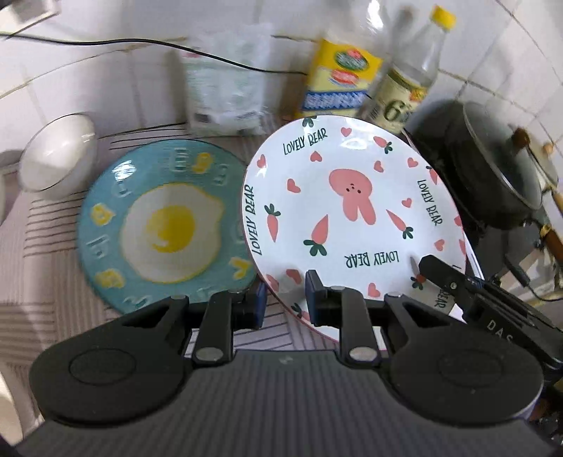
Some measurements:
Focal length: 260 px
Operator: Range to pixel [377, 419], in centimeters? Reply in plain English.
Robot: From the viewpoint of this photo, pixel [377, 419] is 3.9 cm away.
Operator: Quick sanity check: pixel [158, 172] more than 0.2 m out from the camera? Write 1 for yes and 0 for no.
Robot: 1
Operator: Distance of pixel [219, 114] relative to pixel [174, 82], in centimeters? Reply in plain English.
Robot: Straight-line distance, pixel [174, 82] to pixel [219, 114]: 8.2 cm.
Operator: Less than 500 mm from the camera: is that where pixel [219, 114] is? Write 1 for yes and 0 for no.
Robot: 1
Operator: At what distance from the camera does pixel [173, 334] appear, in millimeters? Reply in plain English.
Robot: The range from the camera to pixel [173, 334] is 71 mm.
